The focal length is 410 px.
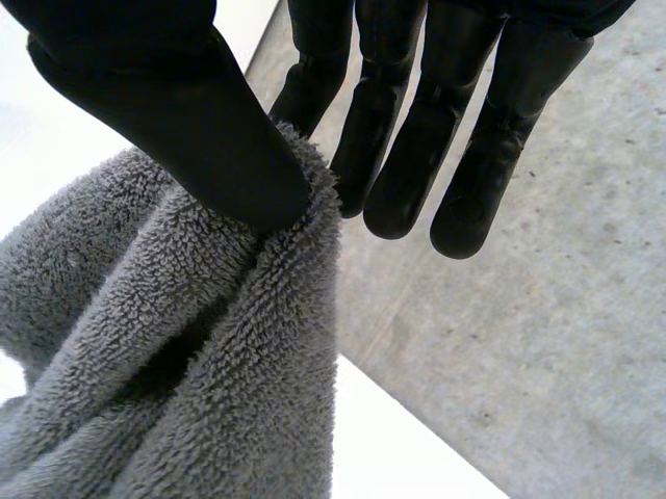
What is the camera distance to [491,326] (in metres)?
0.63

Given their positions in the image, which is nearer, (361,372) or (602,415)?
(602,415)

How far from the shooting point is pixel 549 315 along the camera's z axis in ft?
1.92

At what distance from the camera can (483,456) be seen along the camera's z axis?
61.8cm

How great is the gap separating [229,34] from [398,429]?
826 mm

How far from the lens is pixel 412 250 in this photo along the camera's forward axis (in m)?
0.70

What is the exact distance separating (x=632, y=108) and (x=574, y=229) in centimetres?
17.8

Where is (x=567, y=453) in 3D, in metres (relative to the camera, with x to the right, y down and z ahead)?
(0.331, 0.289, 0.563)

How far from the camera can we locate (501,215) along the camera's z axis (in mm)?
632

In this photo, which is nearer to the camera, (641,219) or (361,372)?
(641,219)

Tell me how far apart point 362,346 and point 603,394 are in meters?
0.36

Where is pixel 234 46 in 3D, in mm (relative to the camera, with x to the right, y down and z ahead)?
(-204, -431, 878)

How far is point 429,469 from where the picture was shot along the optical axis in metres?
0.56

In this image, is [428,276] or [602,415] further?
[428,276]

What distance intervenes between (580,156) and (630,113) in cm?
7.9

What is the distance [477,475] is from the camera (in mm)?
604

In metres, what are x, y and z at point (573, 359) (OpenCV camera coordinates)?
(0.341, 0.158, 0.568)

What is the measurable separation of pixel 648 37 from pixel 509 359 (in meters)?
0.48

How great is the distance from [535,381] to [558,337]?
2.84 inches

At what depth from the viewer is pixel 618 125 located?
56.0 cm

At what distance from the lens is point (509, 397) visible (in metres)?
0.61
